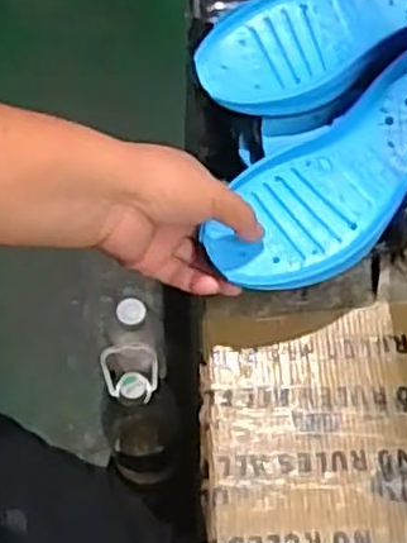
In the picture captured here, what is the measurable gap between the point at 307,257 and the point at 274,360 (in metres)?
0.08

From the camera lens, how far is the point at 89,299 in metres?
1.33

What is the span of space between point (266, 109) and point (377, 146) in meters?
0.08

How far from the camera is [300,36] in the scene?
1.972 feet

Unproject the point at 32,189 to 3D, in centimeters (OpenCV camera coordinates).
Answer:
(-9.1, -4.3, 43.0)

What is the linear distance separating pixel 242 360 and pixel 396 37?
248 millimetres

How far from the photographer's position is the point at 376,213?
21.40 inches

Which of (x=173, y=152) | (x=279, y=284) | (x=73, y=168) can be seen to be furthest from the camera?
(x=279, y=284)

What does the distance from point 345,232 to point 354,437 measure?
138mm

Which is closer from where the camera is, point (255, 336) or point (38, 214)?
point (38, 214)

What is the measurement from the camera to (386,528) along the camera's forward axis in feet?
1.68

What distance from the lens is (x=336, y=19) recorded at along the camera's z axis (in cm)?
59.8

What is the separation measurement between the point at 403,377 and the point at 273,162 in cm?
17.4

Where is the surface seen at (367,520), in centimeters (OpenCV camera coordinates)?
(10.7, 16.3, 51.4)

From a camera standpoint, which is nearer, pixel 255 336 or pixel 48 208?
pixel 48 208

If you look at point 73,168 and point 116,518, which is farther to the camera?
point 116,518

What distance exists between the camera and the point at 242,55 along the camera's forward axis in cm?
59.8

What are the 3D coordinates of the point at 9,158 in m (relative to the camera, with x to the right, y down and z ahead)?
(-0.101, -0.058, 0.422)

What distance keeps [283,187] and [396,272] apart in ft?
0.34

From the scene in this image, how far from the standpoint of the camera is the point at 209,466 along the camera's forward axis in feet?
1.73

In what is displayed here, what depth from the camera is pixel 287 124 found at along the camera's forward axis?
0.59 m

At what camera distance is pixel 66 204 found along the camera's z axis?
1.447 ft

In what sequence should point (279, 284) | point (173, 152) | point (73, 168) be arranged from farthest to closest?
point (279, 284), point (173, 152), point (73, 168)
